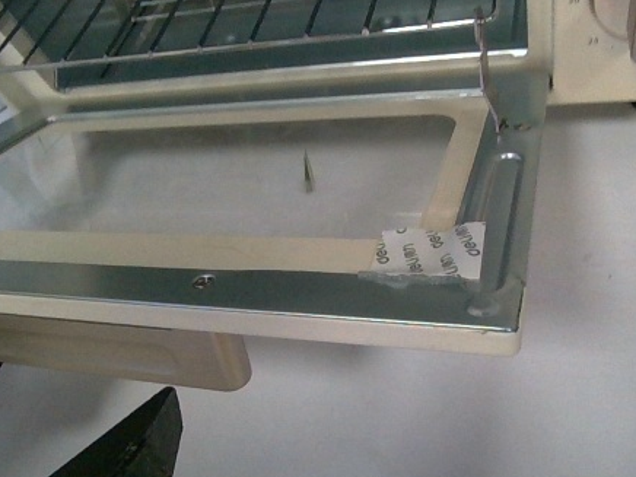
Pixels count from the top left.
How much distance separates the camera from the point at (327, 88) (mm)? 276 millimeters
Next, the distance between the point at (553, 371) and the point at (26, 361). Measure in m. 0.202 meters
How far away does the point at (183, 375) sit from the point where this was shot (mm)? 204 millimeters
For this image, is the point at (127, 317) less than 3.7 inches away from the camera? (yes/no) no
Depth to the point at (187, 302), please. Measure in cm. 15.9 centimeters
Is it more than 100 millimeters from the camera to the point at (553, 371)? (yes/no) yes
